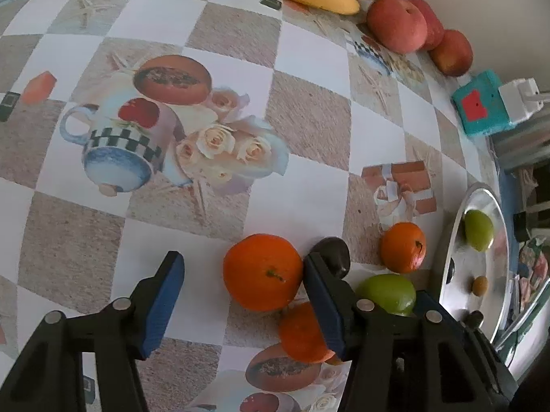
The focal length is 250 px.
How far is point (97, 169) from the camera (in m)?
0.129
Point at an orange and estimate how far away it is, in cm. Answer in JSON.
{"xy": [261, 268], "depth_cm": 10.9}
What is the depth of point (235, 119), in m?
0.153
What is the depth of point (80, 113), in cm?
13.1
